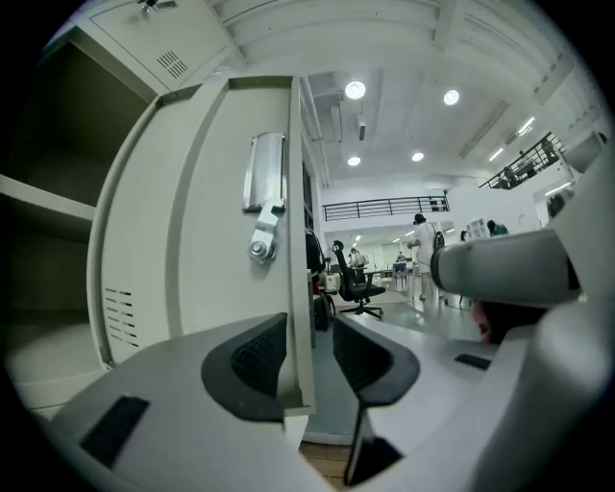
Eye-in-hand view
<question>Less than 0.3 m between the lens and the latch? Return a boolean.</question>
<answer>True</answer>
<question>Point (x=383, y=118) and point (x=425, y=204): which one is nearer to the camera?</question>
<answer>Point (x=383, y=118) sits closer.</answer>
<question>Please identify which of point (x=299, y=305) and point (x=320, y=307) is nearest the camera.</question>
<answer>The closer one is point (x=299, y=305).</answer>
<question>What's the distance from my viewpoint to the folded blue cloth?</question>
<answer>I don't see the folded blue cloth anywhere in the frame.</answer>
